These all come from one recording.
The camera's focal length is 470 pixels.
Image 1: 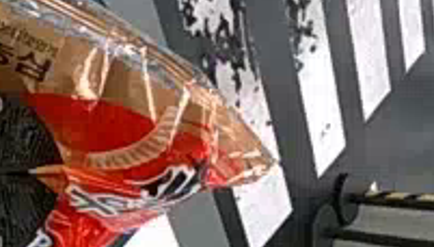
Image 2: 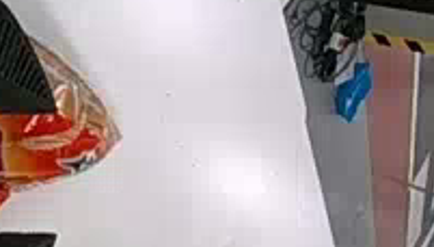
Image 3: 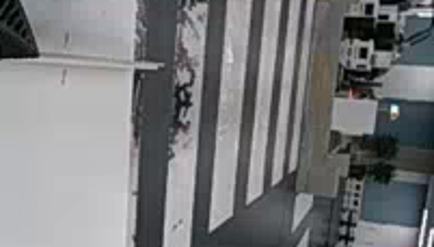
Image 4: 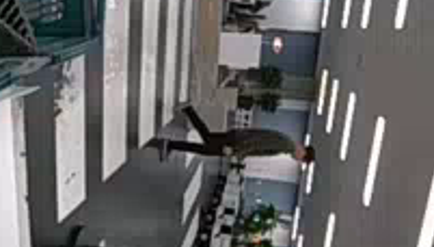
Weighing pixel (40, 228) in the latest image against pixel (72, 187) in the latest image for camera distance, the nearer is pixel (40, 228) in the latest image.
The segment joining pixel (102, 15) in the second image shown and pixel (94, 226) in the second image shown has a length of 0.6 ft.
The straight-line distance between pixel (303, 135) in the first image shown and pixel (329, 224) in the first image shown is 1.8 ft.
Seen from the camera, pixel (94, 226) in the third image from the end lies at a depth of 1.4 ft.
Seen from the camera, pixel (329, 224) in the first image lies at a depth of 8.6 ft.
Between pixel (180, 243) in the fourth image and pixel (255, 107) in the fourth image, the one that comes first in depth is pixel (180, 243) in the fourth image.
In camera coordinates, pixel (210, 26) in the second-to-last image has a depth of 9.5 ft.
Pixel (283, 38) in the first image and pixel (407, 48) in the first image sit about 6.3 ft from each other.
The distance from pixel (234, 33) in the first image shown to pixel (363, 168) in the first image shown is 5.4 ft.
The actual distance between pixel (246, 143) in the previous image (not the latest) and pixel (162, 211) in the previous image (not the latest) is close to 5.2 ft.
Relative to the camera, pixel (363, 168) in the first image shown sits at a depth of 10.5 ft.
